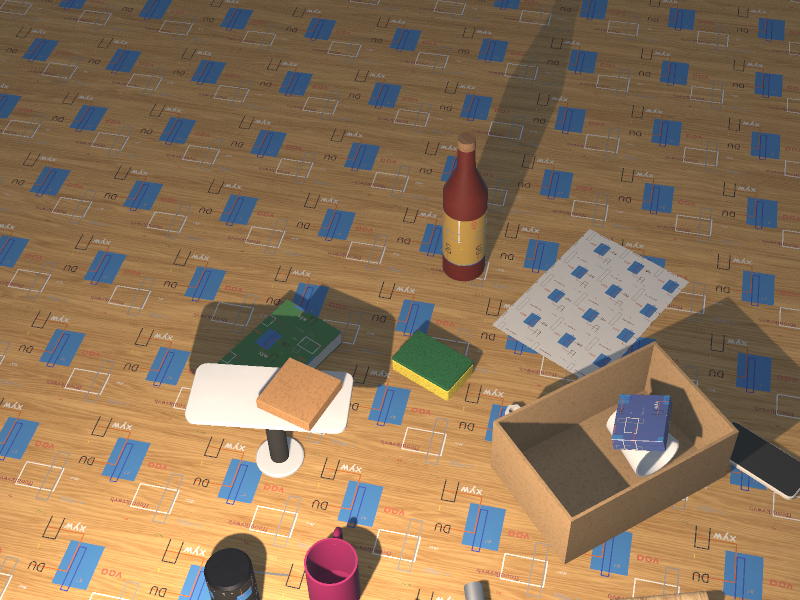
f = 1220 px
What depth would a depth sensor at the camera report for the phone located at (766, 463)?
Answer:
189 centimetres
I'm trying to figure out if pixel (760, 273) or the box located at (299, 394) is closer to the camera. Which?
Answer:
the box located at (299, 394)
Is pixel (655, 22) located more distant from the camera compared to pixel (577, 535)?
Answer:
yes
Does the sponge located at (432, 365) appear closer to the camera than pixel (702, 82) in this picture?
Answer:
yes
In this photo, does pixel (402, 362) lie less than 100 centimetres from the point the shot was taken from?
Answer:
no
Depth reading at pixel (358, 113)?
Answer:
247 centimetres
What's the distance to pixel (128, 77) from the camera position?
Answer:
256 centimetres
